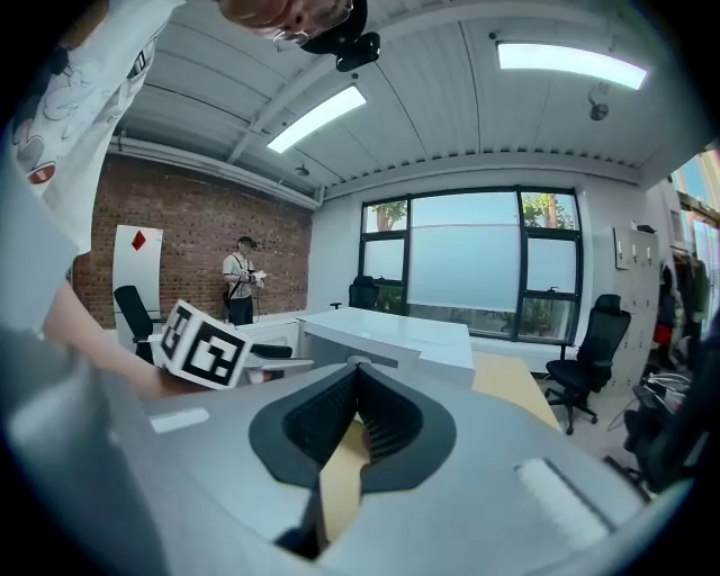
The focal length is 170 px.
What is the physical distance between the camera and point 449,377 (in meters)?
0.264

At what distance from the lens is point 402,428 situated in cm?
6.4

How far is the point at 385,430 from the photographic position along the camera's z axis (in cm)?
7.3
